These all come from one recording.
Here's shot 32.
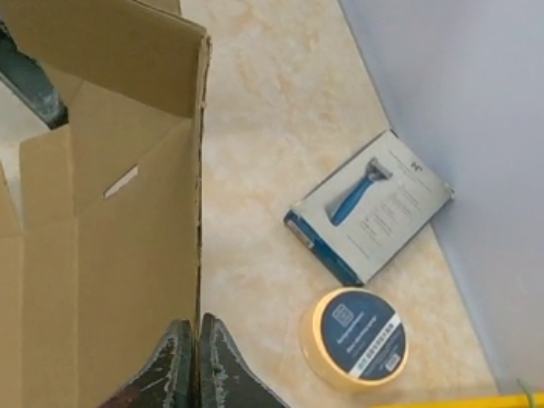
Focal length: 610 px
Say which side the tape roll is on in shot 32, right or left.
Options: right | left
right
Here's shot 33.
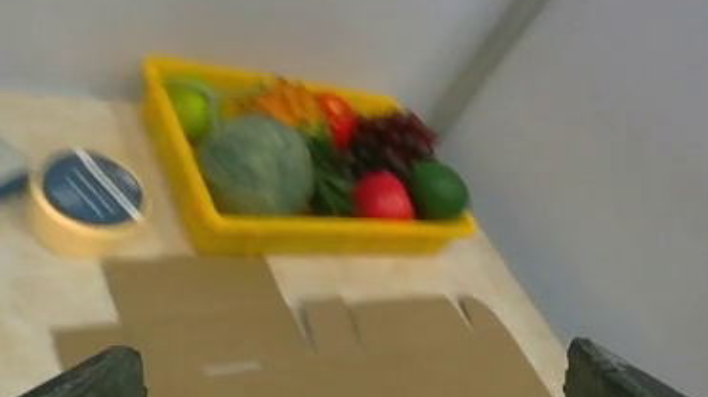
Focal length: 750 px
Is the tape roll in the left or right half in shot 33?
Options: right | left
left
